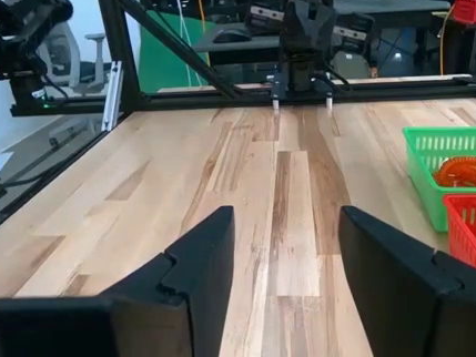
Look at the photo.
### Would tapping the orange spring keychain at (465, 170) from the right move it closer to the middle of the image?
Yes.

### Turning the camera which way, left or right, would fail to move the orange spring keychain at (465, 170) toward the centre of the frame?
Left.

